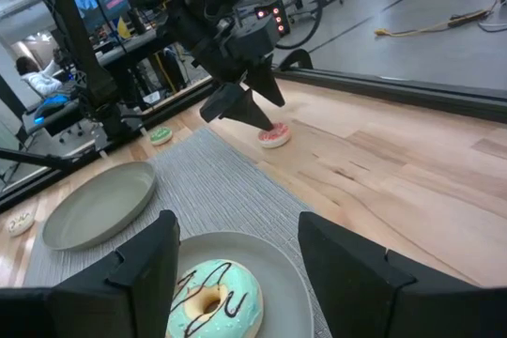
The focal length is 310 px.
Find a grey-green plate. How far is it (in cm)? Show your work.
Pixel: (103, 205)
Edges: (47, 246), (153, 170)
Span in pixels = √((153 - 47)² + (246 - 170)²) = 130 px
Actual span ≈ 18.8 cm
Depth = focal length · actual span / span in pixels = 310 · 18.8 / 130 = 44.8 cm
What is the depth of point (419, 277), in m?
0.061
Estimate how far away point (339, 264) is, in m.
0.079
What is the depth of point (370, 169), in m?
0.329
